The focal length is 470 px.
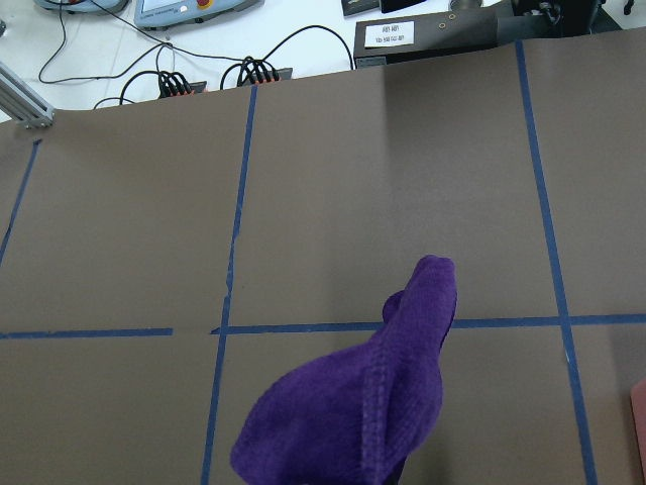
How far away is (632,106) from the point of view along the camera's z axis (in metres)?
0.588

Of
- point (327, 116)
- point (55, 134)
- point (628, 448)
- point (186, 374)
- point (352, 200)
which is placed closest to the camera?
point (628, 448)

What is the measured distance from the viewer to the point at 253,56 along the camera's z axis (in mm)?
985

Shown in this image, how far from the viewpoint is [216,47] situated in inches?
40.15

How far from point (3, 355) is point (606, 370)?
765mm

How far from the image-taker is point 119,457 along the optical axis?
56.0 cm

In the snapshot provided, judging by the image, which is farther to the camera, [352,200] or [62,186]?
[62,186]

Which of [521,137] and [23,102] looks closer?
[521,137]

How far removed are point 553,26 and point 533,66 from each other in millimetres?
146

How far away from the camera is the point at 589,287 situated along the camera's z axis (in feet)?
1.691

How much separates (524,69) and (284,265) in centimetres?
42.9

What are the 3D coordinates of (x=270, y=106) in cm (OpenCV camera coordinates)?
(-8.5, -20.9, 72.8)

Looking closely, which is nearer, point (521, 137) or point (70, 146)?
point (521, 137)

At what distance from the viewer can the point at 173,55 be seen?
1046 millimetres

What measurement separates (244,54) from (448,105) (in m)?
0.525

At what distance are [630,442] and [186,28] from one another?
1.107 meters

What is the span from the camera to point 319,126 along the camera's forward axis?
0.690 metres

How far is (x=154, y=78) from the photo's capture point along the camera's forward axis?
103.5 centimetres

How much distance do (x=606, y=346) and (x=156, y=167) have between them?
0.648 meters

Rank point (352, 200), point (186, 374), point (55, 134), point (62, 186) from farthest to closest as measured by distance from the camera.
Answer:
point (55, 134), point (62, 186), point (352, 200), point (186, 374)

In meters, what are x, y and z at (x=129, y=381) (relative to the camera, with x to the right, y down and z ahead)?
(-0.248, 0.179, 0.596)

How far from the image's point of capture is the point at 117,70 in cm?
107.6

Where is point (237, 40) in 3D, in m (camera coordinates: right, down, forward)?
(-0.188, -0.434, 1.013)
